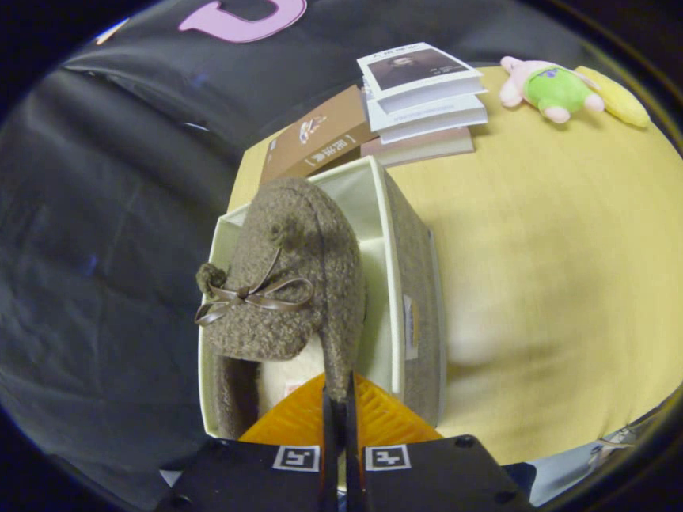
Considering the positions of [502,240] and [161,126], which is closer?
[502,240]

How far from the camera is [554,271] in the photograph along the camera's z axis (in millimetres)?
217

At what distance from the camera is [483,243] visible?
0.278m

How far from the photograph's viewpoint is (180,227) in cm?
65.3

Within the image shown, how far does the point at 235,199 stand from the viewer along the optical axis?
0.673 meters

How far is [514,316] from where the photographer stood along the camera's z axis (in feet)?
0.736

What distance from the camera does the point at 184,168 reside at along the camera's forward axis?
671 mm

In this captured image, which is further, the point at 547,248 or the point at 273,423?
the point at 547,248

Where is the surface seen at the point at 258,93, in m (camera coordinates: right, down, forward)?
(-0.266, -0.610, 0.649)

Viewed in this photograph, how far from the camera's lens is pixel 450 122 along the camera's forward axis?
0.299m

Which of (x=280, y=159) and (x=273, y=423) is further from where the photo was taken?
(x=280, y=159)

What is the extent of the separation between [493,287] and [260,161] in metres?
0.711

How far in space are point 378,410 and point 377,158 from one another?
39.0 centimetres

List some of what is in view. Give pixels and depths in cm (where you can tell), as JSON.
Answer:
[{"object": "fuzzy brown shoe", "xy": [286, 275]}, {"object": "counter", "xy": [567, 259], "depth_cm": 21.2}, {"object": "open storage box", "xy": [415, 299]}]

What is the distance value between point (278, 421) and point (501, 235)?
30.6 cm

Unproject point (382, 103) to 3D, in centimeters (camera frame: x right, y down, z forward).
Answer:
(5.9, -26.3, 32.0)

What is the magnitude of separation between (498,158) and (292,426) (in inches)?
16.38

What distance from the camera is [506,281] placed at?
0.245 meters
